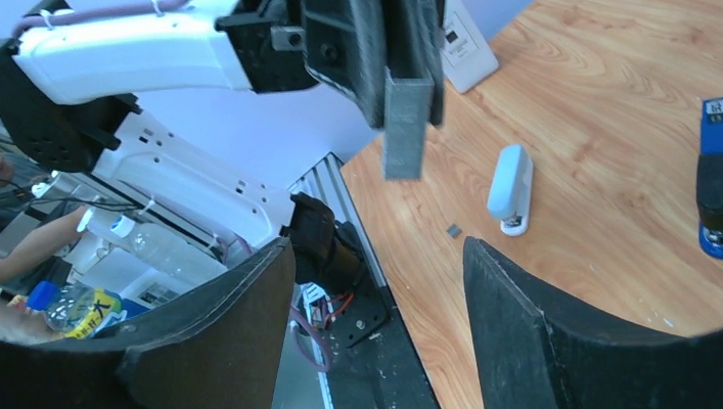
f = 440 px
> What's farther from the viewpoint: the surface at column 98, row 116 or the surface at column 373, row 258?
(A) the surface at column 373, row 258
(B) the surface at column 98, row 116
A
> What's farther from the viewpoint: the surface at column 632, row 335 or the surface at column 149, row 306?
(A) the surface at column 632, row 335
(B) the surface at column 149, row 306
B
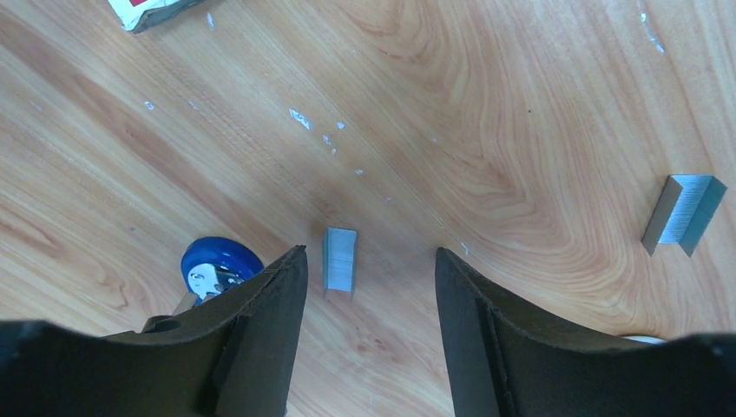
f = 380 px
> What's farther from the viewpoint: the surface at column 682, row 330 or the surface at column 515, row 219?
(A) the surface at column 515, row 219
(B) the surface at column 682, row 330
B
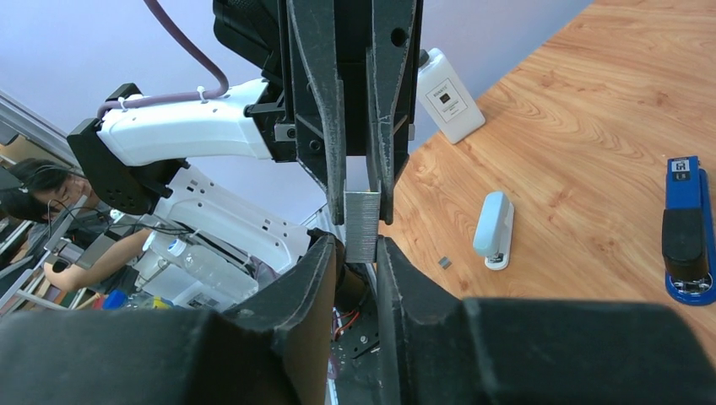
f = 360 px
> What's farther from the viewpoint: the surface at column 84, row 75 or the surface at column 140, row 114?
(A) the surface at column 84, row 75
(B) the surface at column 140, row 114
A
